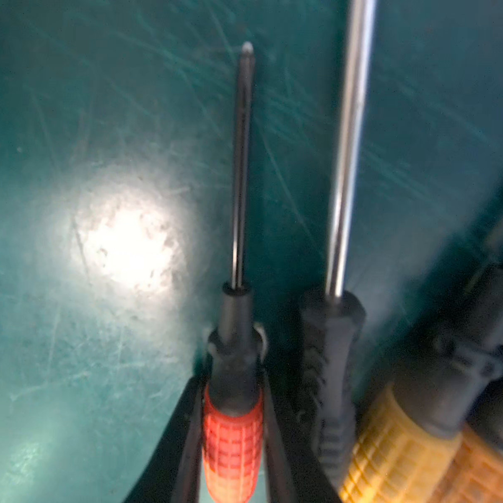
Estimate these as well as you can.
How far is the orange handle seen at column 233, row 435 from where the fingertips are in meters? 0.017
